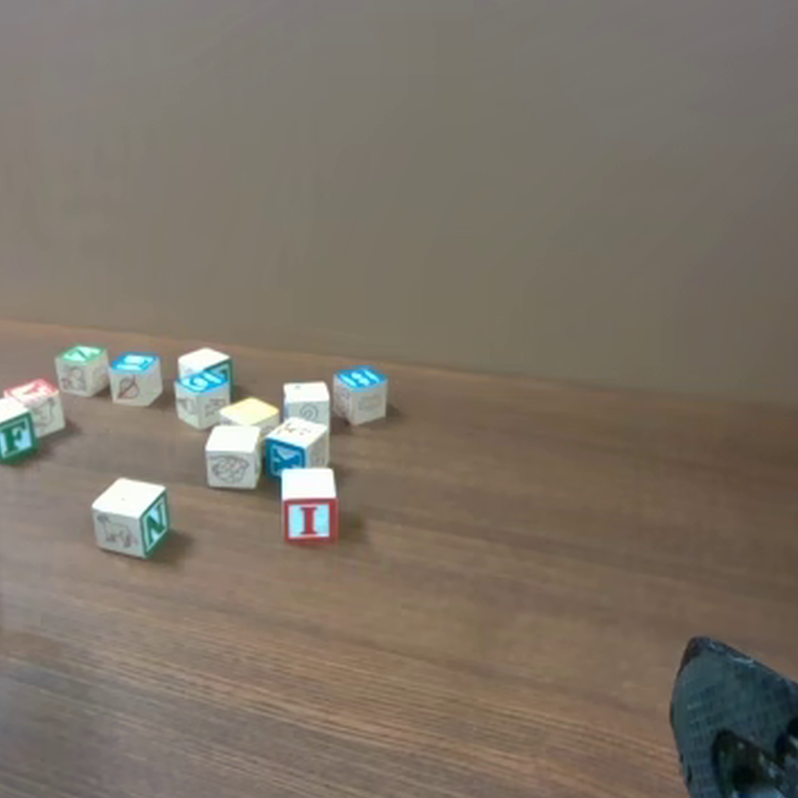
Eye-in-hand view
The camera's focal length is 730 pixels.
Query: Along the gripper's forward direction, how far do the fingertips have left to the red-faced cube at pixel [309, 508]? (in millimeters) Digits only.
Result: 271
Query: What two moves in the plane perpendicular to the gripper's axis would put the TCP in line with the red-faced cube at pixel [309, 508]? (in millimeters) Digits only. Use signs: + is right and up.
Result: (-9, -149)
